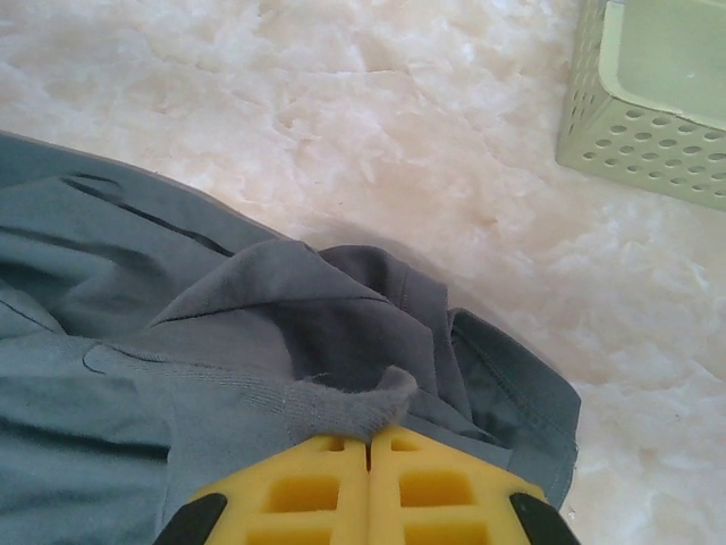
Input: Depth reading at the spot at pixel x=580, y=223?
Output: Approx. 299 mm.
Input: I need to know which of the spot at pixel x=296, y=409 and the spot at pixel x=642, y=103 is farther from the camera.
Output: The spot at pixel x=642, y=103.
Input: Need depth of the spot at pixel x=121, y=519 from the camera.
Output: Approx. 216 mm.
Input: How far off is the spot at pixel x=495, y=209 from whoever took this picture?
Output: Approx. 298 mm.
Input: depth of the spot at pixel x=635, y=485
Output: Approx. 252 mm.
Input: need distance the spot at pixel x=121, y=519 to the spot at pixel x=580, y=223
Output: Approx. 317 mm.
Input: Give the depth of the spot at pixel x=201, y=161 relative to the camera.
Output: Approx. 296 mm.
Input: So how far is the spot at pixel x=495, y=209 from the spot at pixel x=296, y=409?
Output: Approx. 241 mm.
